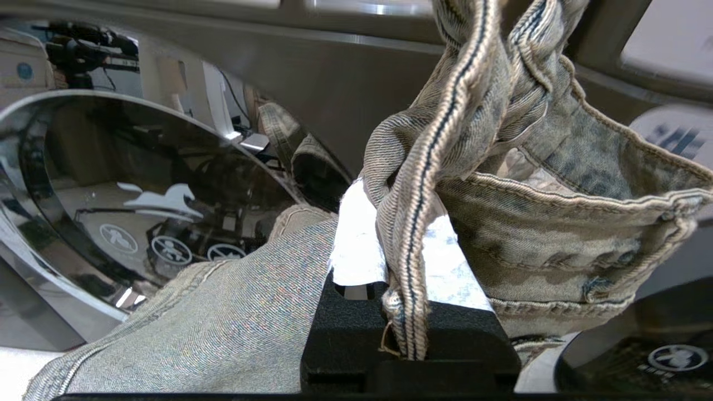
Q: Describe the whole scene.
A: A black gripper with white material on its fingers is gripping faded, greyish denim with thick seams. Behind it are silver-grey machines with round, dark, shiny doors marked with white symbols. The room is reflected in the glossy surfaces.
Q: Quick one: the spot at pixel x=323, y=104 nearer the lens than the spot at pixel x=34, y=130? (yes/no)
A: Yes
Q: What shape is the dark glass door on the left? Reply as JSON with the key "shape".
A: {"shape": "round"}
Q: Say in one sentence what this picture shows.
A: A gripper is holding a pair of faded denim jeans in front of washing machines with dark glass doors.
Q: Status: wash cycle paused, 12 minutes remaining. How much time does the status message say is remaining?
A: The status message says 12 minutes remain.
